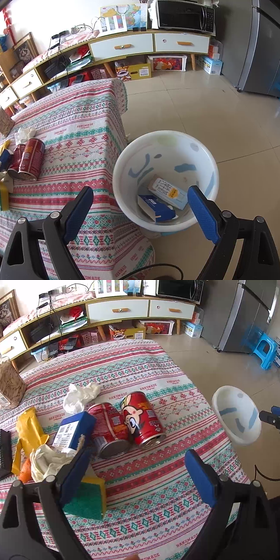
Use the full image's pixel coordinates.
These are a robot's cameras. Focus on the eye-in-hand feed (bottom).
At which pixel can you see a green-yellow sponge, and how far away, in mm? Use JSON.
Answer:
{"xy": [88, 499], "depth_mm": 138}

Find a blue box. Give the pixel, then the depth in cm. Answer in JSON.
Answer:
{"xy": [78, 430], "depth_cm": 15.5}

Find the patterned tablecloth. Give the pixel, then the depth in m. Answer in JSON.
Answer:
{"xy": [153, 484], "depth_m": 0.191}

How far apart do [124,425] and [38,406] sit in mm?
221

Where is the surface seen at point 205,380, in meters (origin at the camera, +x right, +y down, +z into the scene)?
(0.444, -0.260, 0.792)

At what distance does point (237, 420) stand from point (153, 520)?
0.433 metres

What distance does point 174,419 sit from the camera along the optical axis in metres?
0.252

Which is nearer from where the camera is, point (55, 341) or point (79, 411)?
point (79, 411)

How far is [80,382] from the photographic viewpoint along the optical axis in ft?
0.945

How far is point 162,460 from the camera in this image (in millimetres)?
212

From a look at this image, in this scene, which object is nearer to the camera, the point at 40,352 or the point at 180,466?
the point at 180,466

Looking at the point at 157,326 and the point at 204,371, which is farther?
the point at 157,326

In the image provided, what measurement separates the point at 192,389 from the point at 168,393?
0.072 m

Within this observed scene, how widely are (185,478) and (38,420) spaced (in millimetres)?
313

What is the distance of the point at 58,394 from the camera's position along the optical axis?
27.0 cm

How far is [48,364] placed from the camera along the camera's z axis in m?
0.319

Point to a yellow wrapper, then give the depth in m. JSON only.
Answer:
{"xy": [28, 430], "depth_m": 0.190}

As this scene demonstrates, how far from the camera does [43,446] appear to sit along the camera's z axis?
135 millimetres

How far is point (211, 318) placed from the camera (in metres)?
0.884

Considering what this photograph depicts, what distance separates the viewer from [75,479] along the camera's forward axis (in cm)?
8.0

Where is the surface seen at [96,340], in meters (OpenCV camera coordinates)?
(-0.367, -0.678, 0.949)
